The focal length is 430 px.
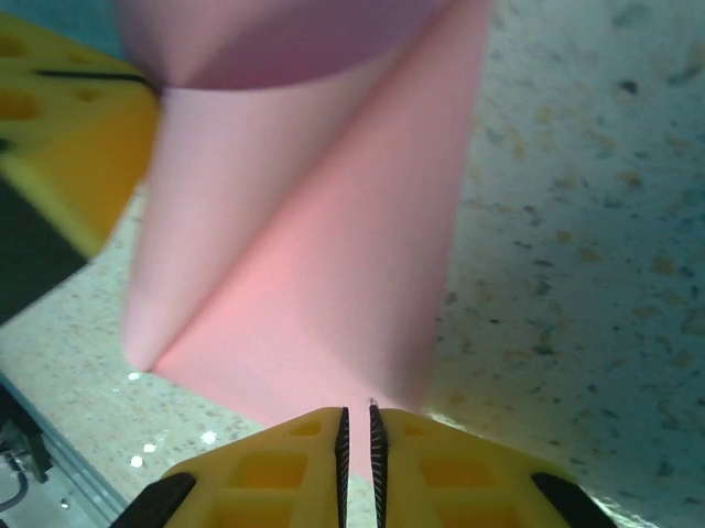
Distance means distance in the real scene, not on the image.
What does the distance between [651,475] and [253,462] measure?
6.6 cm

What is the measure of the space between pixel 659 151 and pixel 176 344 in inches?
5.76

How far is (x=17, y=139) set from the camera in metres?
0.075

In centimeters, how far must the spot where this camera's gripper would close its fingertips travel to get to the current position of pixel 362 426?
1.6

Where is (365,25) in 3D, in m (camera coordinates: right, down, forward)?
(0.002, -0.041, 0.072)

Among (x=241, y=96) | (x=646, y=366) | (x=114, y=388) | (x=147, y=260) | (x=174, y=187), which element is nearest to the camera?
(x=646, y=366)

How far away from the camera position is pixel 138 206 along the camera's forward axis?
134 mm

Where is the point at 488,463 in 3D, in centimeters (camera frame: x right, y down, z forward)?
(2.1, 3.0, 6.6)

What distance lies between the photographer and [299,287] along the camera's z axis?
103mm

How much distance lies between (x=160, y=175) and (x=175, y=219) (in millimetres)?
13

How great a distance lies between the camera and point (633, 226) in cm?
6.0

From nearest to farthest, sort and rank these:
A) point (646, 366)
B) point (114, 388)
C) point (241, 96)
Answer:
point (646, 366), point (241, 96), point (114, 388)

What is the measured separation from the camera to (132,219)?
0.139 meters

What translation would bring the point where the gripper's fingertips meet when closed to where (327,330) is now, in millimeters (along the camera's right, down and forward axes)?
(-8, -20, 10)

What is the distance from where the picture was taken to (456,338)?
8.4 cm

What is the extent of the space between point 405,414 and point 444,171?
46mm

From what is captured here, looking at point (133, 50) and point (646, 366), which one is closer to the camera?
point (646, 366)

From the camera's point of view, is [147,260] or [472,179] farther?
[147,260]

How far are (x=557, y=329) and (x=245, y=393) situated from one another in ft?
0.321

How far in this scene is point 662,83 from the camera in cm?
5.3

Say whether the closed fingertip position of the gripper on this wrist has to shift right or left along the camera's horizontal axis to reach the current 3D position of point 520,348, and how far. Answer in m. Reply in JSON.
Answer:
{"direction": "right", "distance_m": 0.028}

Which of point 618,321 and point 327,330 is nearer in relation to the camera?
point 618,321

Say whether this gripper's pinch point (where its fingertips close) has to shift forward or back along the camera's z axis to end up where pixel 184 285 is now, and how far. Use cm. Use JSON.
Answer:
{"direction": "forward", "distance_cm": 3.9}

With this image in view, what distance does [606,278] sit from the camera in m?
0.065

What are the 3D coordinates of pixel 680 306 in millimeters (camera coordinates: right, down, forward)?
(46, 5, 60)

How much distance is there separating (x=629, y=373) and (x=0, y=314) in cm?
12.7

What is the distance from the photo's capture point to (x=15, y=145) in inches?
2.92
